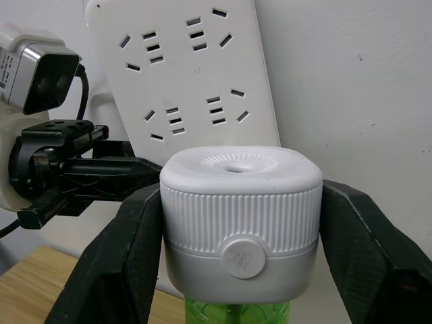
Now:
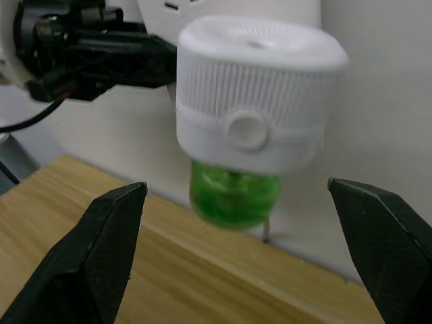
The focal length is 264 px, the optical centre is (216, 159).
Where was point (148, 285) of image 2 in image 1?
out of view
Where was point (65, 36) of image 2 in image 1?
[60, 165]
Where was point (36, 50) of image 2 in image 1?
[29, 179]
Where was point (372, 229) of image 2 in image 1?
on the gripper
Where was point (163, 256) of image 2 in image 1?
out of view
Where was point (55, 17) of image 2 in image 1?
[51, 149]
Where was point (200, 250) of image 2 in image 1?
out of view
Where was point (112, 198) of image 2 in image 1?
on the gripper
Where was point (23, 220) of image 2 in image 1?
out of view
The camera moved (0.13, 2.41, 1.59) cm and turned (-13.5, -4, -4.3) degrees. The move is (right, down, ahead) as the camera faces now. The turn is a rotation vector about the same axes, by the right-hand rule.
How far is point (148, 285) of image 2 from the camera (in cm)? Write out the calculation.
Match in image 1: out of view, so can't triangulate
Depth by eye ≈ 31.9 cm
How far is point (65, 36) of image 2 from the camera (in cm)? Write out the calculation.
Match in image 1: (60, 165)
Lens distortion: small
With the camera's turn undone = (60, 165) rotated by (13.5, 4, 4.3) degrees = (82, 92)
Parallax in y = 92 − 36 = 56 px
Pixels from centre = 92 − 159 = -67 px
Depth = (focal length × move down − pixels from centre × move ahead) ÷ parallax = (264 × 2.41 − (-67) × 1.59) ÷ 56 = (636.24 − (-106.53)) ÷ 56 = 742.77 ÷ 56 = 13.3 cm
